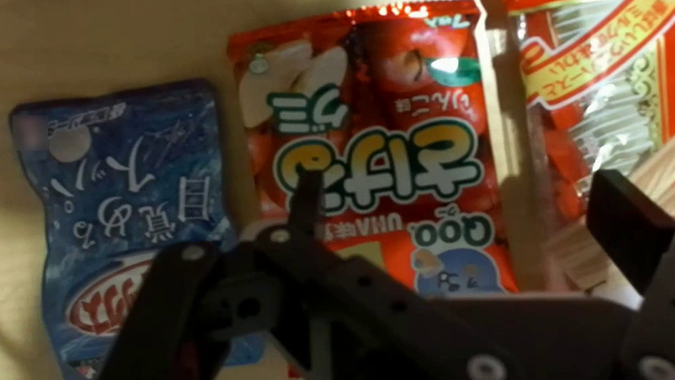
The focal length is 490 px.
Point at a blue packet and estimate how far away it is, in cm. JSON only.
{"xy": [132, 179], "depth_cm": 19.1}
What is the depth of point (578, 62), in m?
0.17
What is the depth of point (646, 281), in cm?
13.0
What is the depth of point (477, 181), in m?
0.19
